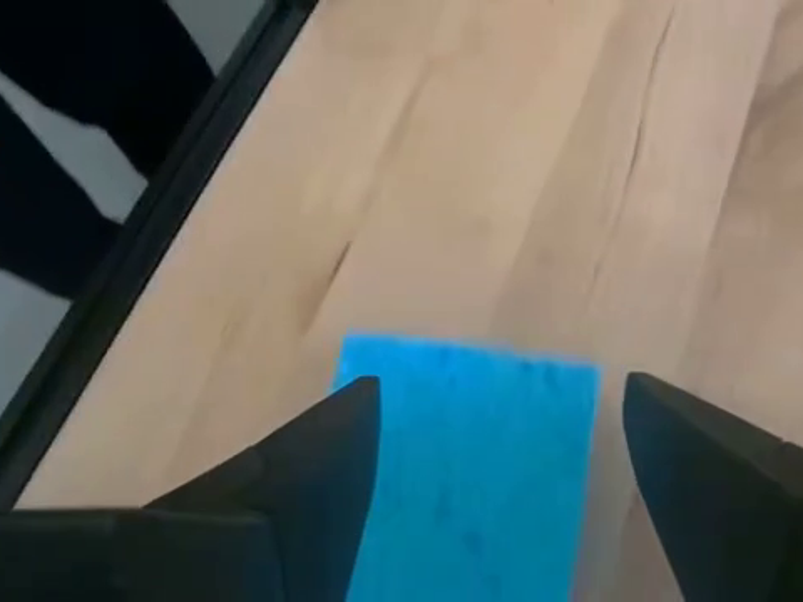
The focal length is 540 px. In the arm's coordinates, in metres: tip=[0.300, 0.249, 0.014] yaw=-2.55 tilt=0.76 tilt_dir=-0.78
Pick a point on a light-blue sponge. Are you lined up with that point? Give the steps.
Light-blue sponge: pixel (467, 460)
Spot straight below the gripper: (513, 408)
Error right in the image ≈ -0.010 m
Error up in the image ≈ -0.011 m
Image right, in the arm's axes = (cos(yaw), sin(yaw)) = (cos(-2.55), sin(-2.55)) = (-0.830, -0.558)
Image up, in the arm's axes = (-sin(yaw), cos(yaw)) = (0.558, -0.830)
Move = error right × image right + error up × image up = -0.010 × (-0.830, -0.558) + (-0.011) × (0.558, -0.830) = (0.002, 0.015) m
Target = tip + move = (0.300, 0.249) + (0.002, 0.015) = (0.302, 0.264) m
Distance to move = √(0.002² + 0.015²) = 0.015 m
Lined up (within 0.02 m)? 0.015 < 0.02, so yes
